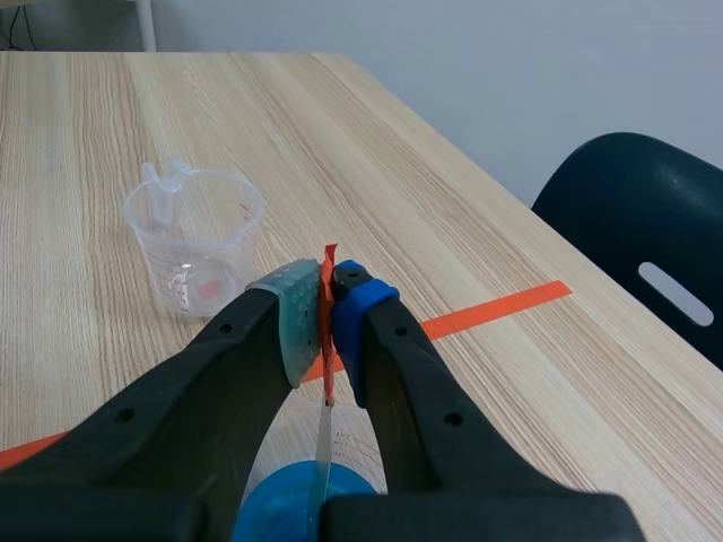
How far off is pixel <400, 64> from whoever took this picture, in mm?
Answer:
1017 mm.
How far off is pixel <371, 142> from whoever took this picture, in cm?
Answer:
60.3 cm.
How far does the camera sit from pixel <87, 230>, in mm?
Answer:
394 mm.
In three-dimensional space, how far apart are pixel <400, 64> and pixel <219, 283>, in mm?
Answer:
867 mm.
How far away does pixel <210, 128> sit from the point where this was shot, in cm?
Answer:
56.3 cm.
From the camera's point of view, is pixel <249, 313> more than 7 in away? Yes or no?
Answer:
No.
